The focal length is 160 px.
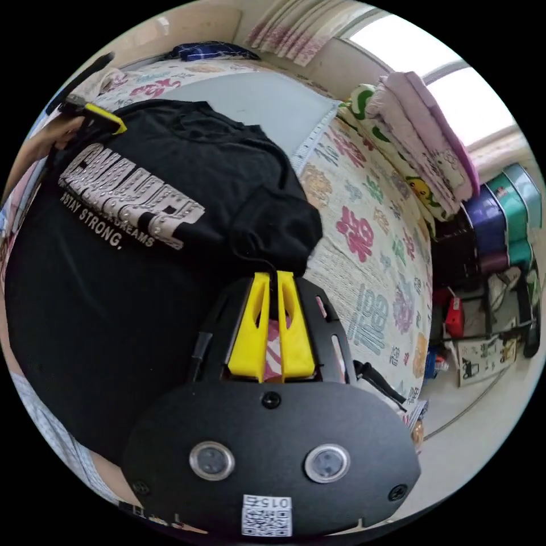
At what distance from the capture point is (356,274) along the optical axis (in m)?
0.365

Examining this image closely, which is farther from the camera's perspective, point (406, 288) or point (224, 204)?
point (406, 288)

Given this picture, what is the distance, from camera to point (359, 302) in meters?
0.352

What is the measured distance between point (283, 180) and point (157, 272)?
0.287m

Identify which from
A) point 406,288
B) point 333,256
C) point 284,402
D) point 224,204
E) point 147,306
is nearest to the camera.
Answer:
point 284,402

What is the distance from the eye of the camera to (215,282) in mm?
219

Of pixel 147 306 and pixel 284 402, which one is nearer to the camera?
pixel 284 402

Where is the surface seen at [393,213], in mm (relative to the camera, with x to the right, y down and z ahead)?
(507, -268, 526)

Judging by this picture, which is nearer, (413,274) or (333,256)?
(333,256)

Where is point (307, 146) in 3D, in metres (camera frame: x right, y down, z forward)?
(0.103, -0.385, 0.373)

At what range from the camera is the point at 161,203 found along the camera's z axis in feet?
0.660

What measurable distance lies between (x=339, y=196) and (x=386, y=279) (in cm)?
28.1

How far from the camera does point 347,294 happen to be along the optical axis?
339mm

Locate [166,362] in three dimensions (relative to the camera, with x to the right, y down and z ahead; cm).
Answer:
(-14.1, 11.3, 17.0)

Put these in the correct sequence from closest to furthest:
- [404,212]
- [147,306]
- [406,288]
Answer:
[147,306]
[406,288]
[404,212]

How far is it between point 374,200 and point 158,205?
0.627 metres

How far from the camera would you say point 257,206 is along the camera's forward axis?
25.6cm

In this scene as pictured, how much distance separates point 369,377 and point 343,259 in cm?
25.7

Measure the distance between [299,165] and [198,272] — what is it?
352 mm

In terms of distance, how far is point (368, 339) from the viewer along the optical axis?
1.157ft

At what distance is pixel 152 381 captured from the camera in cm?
15.5

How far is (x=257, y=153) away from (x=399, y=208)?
2.291 ft

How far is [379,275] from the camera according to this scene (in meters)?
0.403
